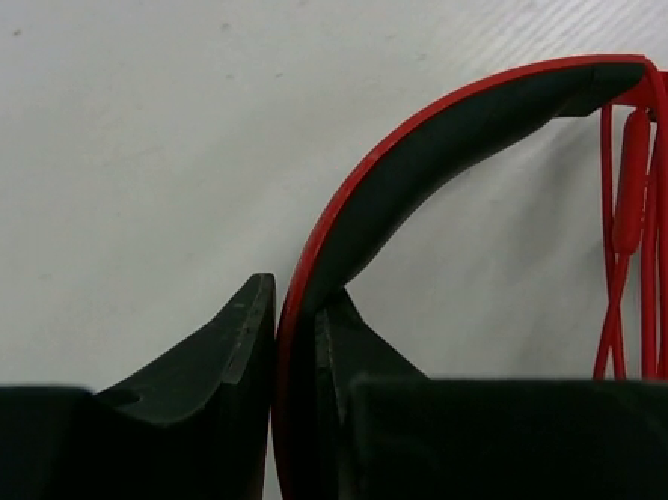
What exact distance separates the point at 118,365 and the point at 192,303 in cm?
5.1

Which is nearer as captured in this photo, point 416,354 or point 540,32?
point 540,32

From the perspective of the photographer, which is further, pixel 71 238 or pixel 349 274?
pixel 71 238

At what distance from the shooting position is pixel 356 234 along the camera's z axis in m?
0.127

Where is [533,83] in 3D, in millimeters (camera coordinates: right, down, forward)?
(48, -40, 141)

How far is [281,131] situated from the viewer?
24.5 centimetres

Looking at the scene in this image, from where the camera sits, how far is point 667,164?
0.509ft

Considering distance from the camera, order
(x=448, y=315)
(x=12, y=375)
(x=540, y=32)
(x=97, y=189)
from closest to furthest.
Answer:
(x=540, y=32), (x=448, y=315), (x=97, y=189), (x=12, y=375)

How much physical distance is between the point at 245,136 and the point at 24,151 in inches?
4.31

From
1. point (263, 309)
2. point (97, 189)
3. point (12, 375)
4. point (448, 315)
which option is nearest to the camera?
point (263, 309)

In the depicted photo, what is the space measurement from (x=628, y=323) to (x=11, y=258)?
27.6 centimetres

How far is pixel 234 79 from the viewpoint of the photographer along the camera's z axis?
24.5cm

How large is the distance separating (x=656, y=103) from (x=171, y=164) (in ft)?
0.615

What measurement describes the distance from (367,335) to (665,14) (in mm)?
186

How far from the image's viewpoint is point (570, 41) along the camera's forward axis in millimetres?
219

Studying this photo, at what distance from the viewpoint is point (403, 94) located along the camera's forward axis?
233 millimetres

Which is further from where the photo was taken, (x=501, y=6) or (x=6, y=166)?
(x=6, y=166)

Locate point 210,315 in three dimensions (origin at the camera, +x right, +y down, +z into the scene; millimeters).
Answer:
(-56, 29, 265)

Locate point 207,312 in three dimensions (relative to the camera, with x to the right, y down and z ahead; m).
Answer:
(-0.057, 0.028, 0.265)

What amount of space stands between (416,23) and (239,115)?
0.268 ft

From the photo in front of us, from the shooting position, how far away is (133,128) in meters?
0.258

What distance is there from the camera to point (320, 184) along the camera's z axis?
246mm

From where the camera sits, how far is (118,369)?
279 mm
